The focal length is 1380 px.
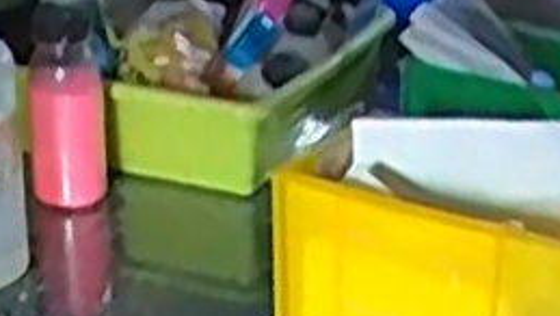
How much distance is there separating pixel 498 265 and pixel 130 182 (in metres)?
0.30

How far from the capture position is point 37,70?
30.75 inches

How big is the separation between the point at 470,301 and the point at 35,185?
0.31 meters

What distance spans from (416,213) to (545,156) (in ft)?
0.27

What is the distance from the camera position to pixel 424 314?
0.60 metres

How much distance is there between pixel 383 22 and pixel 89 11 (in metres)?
0.23

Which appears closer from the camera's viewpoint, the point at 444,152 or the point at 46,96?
the point at 444,152

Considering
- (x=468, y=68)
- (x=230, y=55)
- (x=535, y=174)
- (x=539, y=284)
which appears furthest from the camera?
(x=230, y=55)

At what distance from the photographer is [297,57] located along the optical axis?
2.768ft

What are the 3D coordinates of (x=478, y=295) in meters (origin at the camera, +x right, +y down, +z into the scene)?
(0.085, 0.058, 0.584)

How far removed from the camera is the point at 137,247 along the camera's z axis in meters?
0.82

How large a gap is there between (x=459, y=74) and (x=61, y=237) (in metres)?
0.24

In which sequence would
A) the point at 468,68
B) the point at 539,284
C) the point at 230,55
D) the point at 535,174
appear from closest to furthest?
the point at 539,284
the point at 535,174
the point at 468,68
the point at 230,55

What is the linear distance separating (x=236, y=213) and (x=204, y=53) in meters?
0.10

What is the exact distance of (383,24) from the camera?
0.95 metres

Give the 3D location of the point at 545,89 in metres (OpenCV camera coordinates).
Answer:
(0.145, -0.037, 0.749)

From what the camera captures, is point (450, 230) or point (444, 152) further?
point (444, 152)

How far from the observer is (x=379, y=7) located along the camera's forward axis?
0.95 meters

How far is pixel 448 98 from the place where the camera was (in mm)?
779

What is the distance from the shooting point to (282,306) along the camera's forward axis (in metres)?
0.64

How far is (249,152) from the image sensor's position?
790mm

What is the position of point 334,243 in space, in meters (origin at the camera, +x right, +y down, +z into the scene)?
(0.024, 0.038, 0.611)
